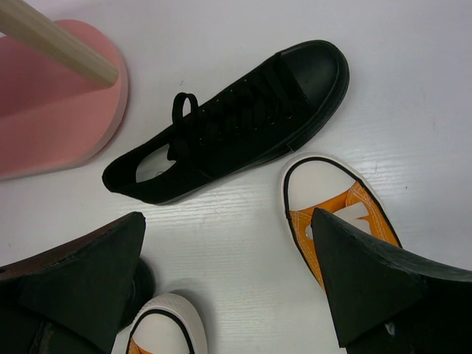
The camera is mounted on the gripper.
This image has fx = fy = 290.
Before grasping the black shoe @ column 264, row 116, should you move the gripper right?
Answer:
yes
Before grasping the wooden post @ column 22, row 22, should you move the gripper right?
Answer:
no
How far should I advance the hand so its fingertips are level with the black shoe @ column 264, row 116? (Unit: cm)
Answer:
13.0 cm
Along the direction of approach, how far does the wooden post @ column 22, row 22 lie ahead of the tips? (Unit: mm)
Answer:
151 mm
